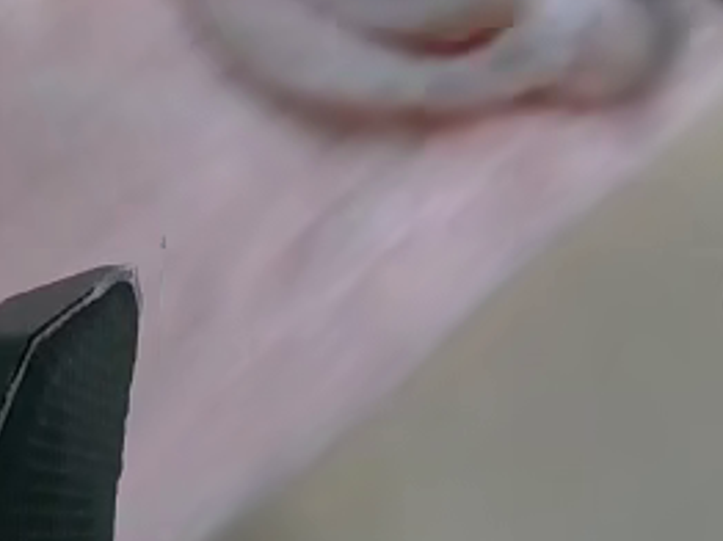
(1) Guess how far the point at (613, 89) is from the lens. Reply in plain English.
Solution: The camera is separated from the point at (613, 89) by 7.9 inches.
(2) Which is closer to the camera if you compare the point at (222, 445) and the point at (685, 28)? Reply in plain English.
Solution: Weighing the point at (222, 445) against the point at (685, 28) for camera distance, the nearer is the point at (222, 445).
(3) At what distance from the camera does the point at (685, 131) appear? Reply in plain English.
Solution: Along the camera's viewing axis, the point at (685, 131) is 8.1 inches out.
